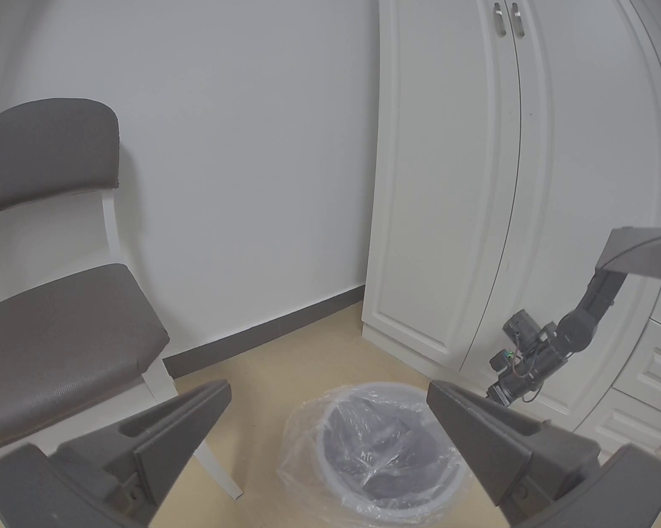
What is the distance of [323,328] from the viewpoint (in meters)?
0.918

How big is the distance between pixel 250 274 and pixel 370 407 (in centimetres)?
53.4

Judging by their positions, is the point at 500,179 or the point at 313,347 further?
the point at 313,347

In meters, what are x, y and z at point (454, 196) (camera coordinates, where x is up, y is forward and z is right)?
(0.172, 0.494, 0.310)

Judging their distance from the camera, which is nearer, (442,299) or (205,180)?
(205,180)

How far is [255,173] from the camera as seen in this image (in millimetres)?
610

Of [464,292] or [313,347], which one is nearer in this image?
[464,292]

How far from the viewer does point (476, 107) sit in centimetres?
39.5

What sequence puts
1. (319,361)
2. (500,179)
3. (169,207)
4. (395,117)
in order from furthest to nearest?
(319,361) → (395,117) → (169,207) → (500,179)

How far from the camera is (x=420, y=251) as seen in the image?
59.9cm

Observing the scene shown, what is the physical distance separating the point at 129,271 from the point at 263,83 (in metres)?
0.618

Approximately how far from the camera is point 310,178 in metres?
0.746

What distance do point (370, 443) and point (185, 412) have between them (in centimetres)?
37.4

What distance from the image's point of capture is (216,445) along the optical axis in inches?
15.41

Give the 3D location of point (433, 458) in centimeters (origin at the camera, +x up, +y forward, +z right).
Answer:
(-31.1, 25.3, 16.9)

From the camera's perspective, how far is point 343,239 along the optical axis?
0.944 m

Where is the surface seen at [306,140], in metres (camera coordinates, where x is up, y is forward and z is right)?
(0.423, 0.689, -0.079)

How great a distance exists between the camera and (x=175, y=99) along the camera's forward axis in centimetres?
39.5

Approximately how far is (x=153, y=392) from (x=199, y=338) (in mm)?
518

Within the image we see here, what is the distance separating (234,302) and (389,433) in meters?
0.580

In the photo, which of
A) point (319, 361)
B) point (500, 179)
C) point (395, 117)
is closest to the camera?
point (500, 179)

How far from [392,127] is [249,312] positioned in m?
0.750

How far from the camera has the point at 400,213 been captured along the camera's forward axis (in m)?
0.625
